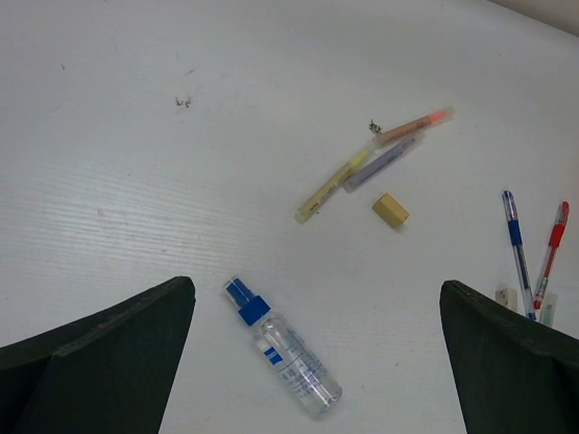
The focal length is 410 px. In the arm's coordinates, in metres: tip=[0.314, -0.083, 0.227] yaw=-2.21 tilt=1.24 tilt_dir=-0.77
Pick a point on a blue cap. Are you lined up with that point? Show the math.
Blue cap: at (251, 307)
Going straight down, the gripper lands at: (235, 340)
Gap right in the image ≈ 0.008 m
Gap up in the image ≈ 0.025 m
Image right, in the arm's axes = (cos(yaw), sin(yaw)) = (cos(-2.21), sin(-2.21)) = (-0.597, -0.803)
Image up, in the arm's axes = (-sin(yaw), cos(yaw)) = (0.803, -0.597)
Move = gap right · image right + gap up · image up = 0.008 · (-0.597, -0.803) + 0.025 · (0.803, -0.597) = (0.015, -0.021) m
Goal = tip + move = (0.314, -0.083) + (0.015, -0.021) = (0.329, -0.104) m
Length of the move = √(0.015² + (-0.021)²) = 0.026 m
Lined up (within 0.02 m)? 0.026 ≥ 0.02, so no
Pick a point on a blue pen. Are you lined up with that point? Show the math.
Blue pen: at (508, 201)
Going straight down, the gripper lands at: (235, 340)
Gap right in the image ≈ 0.296 m
Gap up in the image ≈ 0.165 m
Image right, in the arm's axes = (cos(yaw), sin(yaw)) = (cos(-2.21), sin(-2.21)) = (-0.597, -0.803)
Image up, in the arm's axes = (-sin(yaw), cos(yaw)) = (0.803, -0.597)
Move = gap right · image right + gap up · image up = 0.296 · (-0.597, -0.803) + 0.165 · (0.803, -0.597) = (-0.044, -0.336) m
Goal = tip + move = (0.314, -0.083) + (-0.044, -0.336) = (0.270, -0.419) m
Length of the move = √((-0.044)² + (-0.336)²) = 0.339 m
Lined up (within 0.02 m)? 0.339 ≥ 0.02, so no
